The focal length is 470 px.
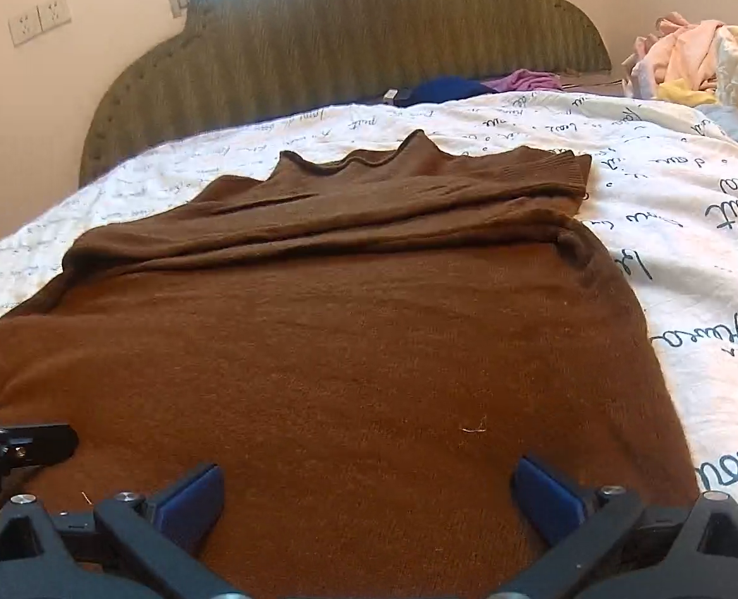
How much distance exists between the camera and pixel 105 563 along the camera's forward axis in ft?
0.237

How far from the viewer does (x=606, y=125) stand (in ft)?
1.555

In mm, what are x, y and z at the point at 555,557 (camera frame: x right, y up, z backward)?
(30, -40, -63)

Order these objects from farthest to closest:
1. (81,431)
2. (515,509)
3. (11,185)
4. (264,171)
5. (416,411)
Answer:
(11,185) > (264,171) > (81,431) > (416,411) > (515,509)

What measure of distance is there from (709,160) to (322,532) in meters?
0.381

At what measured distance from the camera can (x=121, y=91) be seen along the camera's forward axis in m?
1.020

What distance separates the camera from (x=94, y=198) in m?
0.598

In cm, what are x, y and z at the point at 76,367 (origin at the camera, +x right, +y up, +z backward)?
(-15.7, -3.2, -21.8)

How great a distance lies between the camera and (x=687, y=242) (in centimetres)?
20.6

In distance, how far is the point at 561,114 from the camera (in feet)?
1.751

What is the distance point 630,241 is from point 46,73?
132.3 centimetres

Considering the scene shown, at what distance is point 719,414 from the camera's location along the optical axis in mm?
117

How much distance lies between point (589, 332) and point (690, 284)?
0.059 m

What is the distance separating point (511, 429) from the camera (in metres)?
0.141

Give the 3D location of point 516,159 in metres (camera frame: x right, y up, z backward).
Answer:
(0.118, 0.117, -0.362)

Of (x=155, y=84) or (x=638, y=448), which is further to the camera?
(x=155, y=84)

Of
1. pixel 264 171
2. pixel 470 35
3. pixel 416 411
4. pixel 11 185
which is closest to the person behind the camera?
pixel 416 411

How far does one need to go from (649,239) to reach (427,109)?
47.2 cm

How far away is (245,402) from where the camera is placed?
0.174 metres

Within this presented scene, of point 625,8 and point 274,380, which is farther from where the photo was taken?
point 625,8

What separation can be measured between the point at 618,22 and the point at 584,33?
0.755 ft

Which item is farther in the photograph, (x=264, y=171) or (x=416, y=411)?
(x=264, y=171)

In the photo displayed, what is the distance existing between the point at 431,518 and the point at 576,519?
0.155 ft
